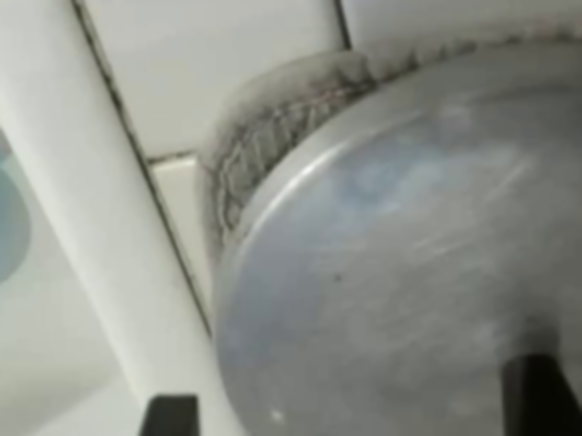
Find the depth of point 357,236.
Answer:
about 23.3 cm
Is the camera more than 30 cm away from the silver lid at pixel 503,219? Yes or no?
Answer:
no
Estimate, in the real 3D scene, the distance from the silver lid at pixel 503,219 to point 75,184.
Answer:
about 10.7 cm
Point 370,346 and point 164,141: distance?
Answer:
about 7.0 cm
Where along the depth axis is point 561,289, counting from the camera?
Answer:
about 23.7 cm
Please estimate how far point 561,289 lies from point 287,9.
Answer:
about 8.7 cm
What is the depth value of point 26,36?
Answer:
about 24.2 cm
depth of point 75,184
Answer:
about 26.6 cm
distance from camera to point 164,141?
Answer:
about 25.9 cm
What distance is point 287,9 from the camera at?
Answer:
about 23.7 cm
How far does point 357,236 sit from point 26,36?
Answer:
about 8.7 cm
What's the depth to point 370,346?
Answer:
about 25.0 cm
